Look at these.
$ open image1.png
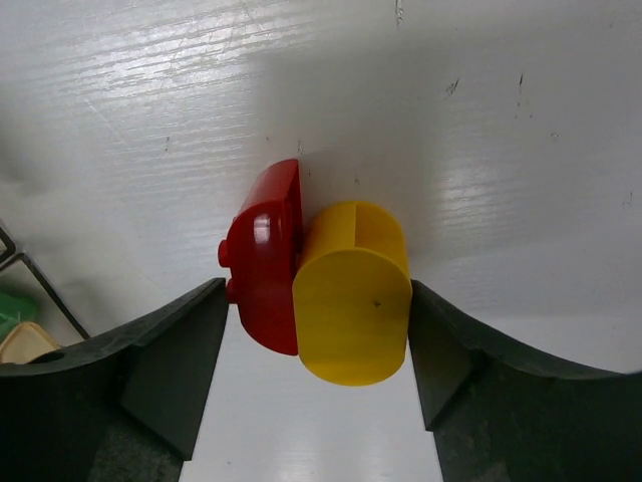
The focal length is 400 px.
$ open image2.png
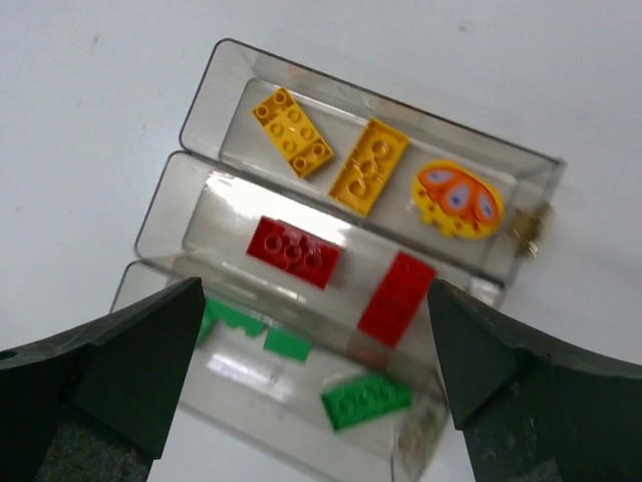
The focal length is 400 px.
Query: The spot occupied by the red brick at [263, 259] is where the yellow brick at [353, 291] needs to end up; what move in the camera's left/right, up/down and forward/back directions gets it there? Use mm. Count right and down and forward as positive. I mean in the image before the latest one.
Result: (-28, -10, -1)
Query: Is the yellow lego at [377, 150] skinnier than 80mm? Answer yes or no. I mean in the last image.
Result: Yes
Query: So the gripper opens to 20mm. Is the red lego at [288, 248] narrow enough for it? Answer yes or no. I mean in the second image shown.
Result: No
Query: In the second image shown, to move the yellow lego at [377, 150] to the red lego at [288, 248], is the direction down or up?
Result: down
